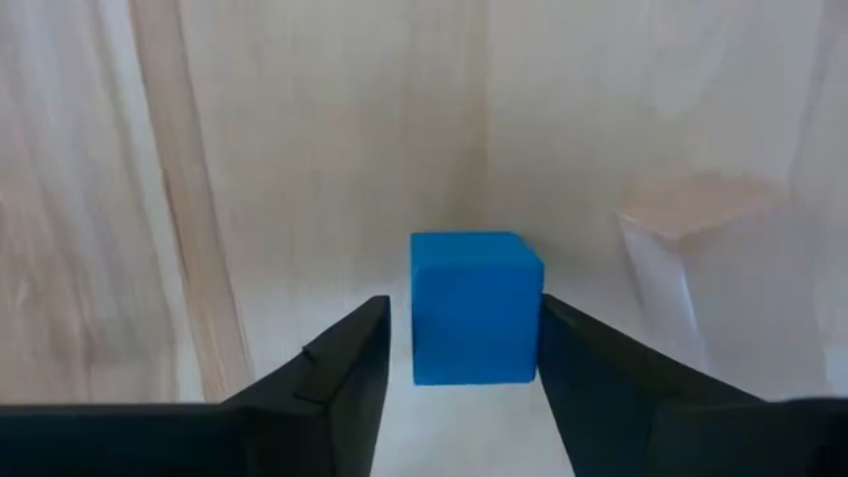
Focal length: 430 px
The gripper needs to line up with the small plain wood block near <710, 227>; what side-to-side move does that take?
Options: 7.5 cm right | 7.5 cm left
7.5 cm right

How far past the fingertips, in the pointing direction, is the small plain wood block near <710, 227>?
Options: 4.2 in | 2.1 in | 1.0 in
1.0 in

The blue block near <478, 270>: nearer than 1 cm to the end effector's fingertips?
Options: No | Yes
No

